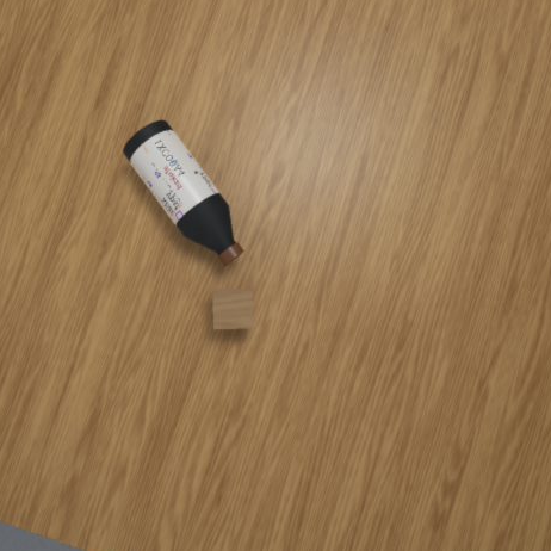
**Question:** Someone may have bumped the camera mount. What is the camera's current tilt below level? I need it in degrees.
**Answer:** 84 degrees

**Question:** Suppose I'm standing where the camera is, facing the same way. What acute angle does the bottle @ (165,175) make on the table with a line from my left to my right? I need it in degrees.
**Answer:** 53 degrees

